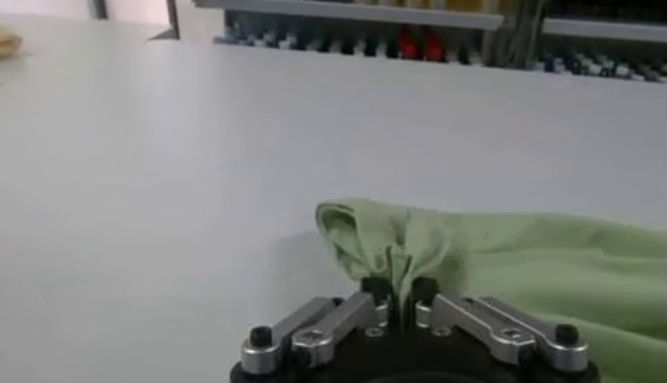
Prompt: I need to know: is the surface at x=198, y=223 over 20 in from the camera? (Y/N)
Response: N

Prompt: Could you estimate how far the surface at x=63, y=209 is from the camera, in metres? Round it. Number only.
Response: 0.29

